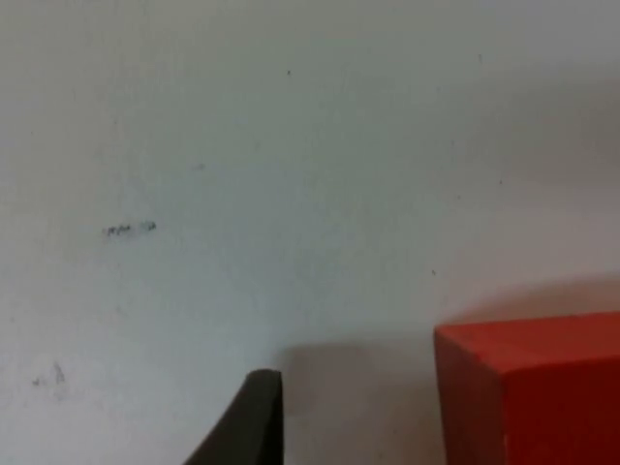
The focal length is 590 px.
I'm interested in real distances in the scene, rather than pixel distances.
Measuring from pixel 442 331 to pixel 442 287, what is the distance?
0.041ft

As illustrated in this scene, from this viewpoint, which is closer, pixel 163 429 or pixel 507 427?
pixel 507 427

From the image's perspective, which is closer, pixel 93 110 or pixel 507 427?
pixel 507 427

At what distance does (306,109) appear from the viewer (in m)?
0.136

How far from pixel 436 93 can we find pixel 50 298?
0.327 feet

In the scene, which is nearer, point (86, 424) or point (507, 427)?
point (507, 427)

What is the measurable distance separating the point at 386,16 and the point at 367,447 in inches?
3.89

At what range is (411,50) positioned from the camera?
0.449 feet

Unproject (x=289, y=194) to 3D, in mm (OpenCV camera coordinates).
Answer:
(-5, -13, 136)

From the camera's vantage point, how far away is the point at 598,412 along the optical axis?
8.4 cm

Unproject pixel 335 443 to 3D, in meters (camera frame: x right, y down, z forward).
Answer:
(0.006, 0.044, 0.135)

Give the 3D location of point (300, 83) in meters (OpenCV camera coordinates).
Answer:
(-0.002, -0.038, 0.136)

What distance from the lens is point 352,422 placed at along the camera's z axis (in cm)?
13.5

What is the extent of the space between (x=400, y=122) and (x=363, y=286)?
0.039 meters

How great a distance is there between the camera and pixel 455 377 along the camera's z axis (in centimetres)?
11.4

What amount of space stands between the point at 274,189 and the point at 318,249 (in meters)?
0.017

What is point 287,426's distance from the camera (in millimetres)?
135

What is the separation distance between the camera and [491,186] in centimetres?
13.6

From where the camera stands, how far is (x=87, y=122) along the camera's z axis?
0.136 meters

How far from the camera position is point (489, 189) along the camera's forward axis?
13.6 cm
